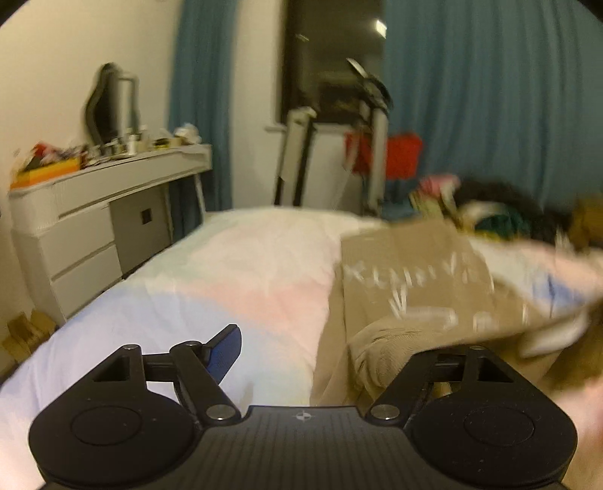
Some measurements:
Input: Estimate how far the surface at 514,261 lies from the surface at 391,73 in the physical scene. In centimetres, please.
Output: 118.8 centimetres
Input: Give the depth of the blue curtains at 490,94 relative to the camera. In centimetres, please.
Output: 106.7 centimetres
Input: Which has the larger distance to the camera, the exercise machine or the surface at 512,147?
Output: the surface at 512,147
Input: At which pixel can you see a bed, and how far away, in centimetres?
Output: 226,271, 38.2 centimetres
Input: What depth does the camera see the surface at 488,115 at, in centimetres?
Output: 112.2 centimetres
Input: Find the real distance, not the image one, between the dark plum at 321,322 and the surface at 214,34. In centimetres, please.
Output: I can't find the dark plum in this picture.
